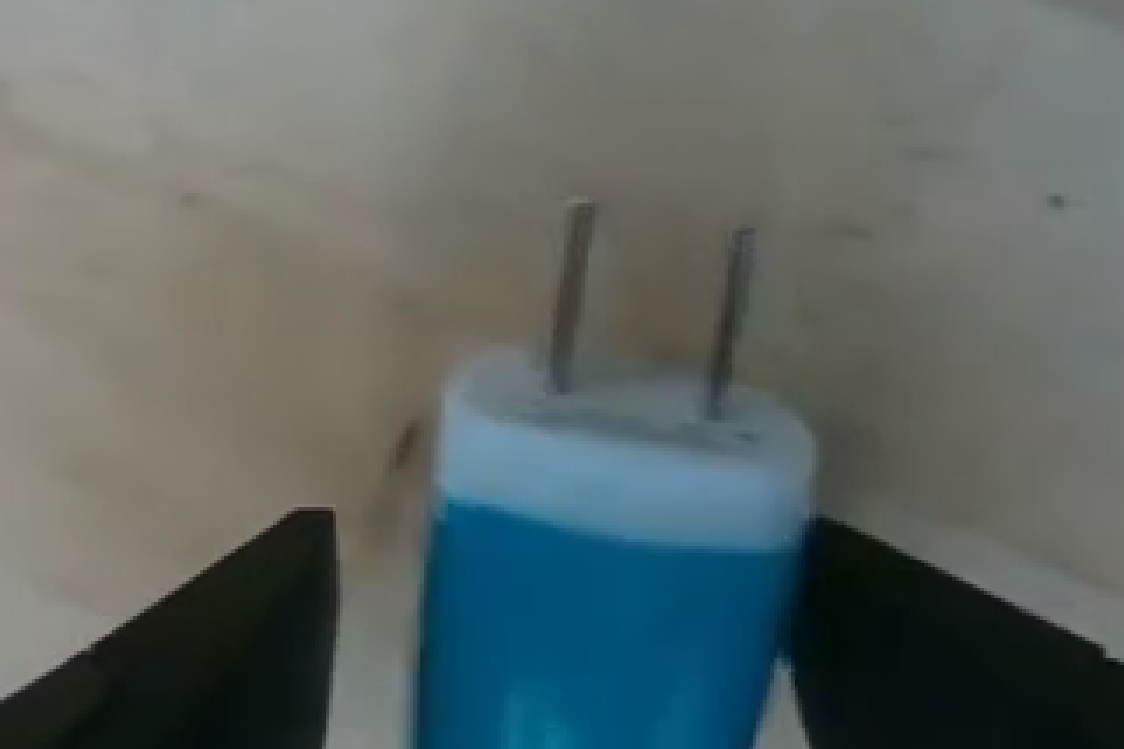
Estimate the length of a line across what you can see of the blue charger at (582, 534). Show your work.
True size ≈ 2.8 cm
Edges: (437, 520), (799, 557)
Size in the image = √((799 − 437)² + (557 − 520)²) = 364 px
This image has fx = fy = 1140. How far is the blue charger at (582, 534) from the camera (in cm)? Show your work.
Depth = focal length × true size ÷ size in the image = 1140 × 2.8 ÷ 364 = 8.8 cm
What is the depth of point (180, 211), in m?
0.118
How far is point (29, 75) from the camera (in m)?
0.119
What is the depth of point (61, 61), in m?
0.118
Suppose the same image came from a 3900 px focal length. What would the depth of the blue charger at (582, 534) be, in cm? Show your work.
Depth = focal length × true size ÷ size in the image = 3900 × 2.8 ÷ 364 = 30.0 cm
